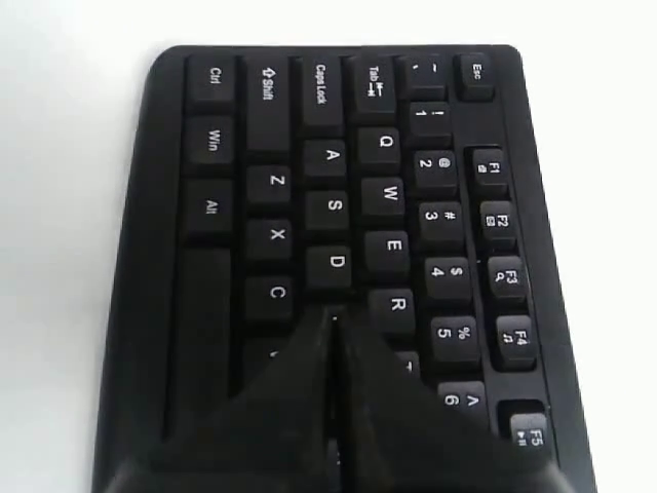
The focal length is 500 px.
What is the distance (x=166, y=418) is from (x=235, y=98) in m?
0.106

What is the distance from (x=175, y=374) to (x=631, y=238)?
17.4cm

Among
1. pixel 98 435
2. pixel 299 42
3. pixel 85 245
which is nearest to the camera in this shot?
pixel 98 435

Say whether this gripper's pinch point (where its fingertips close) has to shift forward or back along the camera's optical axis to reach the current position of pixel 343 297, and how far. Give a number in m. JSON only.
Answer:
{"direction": "forward", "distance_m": 0.039}

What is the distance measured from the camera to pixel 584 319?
186mm

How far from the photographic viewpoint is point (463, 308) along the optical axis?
161 mm

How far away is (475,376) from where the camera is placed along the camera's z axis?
0.155 metres

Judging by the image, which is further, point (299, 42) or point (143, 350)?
point (299, 42)

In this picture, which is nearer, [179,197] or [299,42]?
[179,197]

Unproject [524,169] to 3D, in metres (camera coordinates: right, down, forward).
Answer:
(0.068, -0.019, 0.177)

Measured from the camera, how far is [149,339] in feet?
0.509

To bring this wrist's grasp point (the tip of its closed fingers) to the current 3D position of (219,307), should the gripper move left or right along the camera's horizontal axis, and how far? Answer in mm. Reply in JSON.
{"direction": "left", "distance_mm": 35}

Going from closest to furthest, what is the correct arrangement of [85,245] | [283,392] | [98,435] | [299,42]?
[283,392] → [98,435] → [85,245] → [299,42]

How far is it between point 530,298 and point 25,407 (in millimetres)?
163

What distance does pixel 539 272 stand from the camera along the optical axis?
167 mm

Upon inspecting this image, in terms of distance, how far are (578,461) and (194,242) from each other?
134mm

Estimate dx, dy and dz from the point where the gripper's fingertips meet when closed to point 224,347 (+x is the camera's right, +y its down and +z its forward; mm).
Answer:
(-33, 3, 32)

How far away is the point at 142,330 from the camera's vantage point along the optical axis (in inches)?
6.15

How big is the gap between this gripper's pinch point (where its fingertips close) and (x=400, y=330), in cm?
4.2

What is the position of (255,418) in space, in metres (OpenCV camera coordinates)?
(-0.010, 0.026, 0.069)

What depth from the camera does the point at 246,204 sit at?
16.6cm

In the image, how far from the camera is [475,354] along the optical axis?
155 millimetres

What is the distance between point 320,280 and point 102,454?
0.265ft

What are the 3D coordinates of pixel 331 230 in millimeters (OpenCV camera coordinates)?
(1, 2, 165)

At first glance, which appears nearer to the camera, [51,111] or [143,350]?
[143,350]

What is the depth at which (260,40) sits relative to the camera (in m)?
0.207

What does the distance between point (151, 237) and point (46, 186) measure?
48 millimetres
